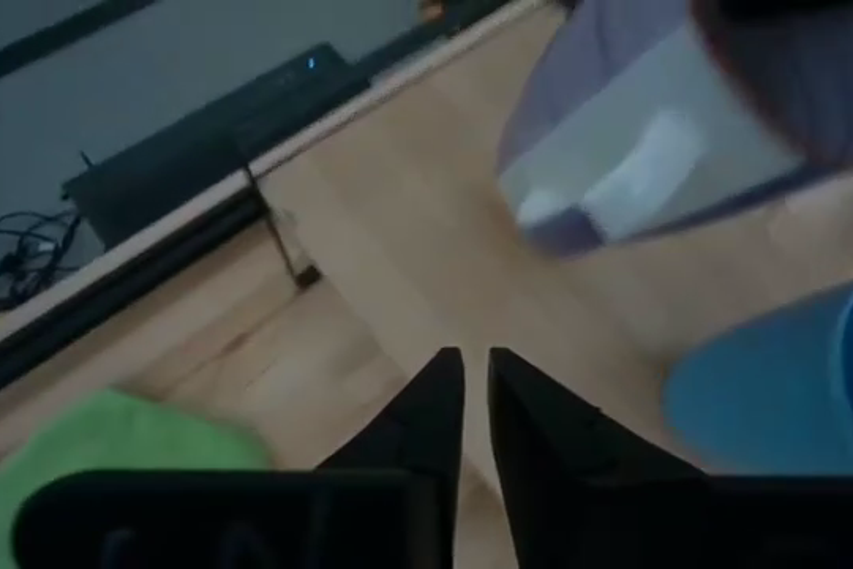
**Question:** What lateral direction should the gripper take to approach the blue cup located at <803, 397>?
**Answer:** right

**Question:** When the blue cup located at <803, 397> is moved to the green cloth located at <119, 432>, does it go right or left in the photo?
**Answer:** left

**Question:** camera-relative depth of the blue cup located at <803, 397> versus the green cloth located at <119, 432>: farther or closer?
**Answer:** closer

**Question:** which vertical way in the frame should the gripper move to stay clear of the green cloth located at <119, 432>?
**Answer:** up

